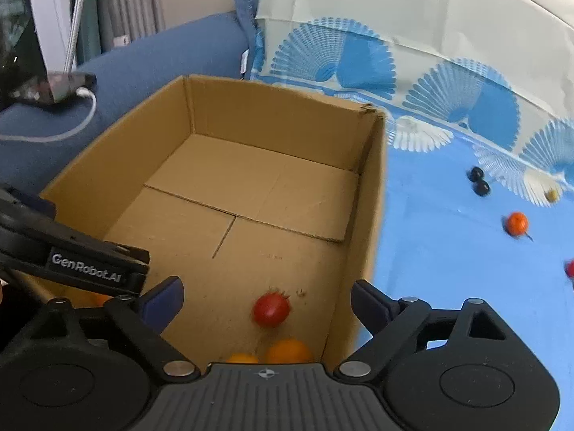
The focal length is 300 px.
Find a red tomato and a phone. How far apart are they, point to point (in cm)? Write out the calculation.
Red tomato: pixel (271, 309), depth: about 24.5 cm
Phone: pixel (51, 88), depth: about 29.7 cm
Gap in the image plane: about 38.0 cm
Depth gap = 29.7 - 24.5 = 5.2 cm
Total distance = sqrt(gap in the image plane^2 + depth gap^2) = sqrt(38.0^2 + 5.2^2) = 38.4 cm
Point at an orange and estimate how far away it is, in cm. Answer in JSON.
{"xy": [287, 350], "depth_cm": 20.7}
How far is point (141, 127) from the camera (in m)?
0.340
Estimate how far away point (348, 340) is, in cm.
14.5
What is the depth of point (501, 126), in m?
0.471
